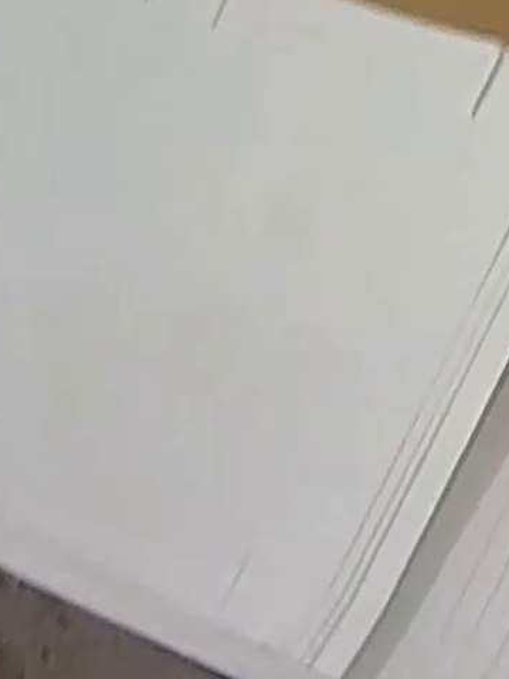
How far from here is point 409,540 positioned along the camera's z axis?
60.0cm

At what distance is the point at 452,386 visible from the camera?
62.0 cm

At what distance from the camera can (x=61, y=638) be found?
136.6cm

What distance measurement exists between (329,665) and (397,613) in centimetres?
4.9

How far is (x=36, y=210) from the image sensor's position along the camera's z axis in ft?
2.333

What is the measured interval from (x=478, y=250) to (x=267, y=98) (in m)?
0.177

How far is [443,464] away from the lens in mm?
609

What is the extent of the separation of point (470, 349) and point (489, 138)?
5.16 inches

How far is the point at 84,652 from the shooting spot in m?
1.363

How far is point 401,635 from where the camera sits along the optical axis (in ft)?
1.932

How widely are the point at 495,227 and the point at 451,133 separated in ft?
0.229

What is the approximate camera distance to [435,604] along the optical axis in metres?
0.593

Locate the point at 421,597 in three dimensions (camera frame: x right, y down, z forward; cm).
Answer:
(9.5, 14.6, 59.4)

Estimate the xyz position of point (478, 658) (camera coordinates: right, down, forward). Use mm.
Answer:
(126, 179, 584)

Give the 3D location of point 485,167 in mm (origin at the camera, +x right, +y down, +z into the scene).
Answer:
(137, -99, 658)

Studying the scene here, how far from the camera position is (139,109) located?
72.6 centimetres
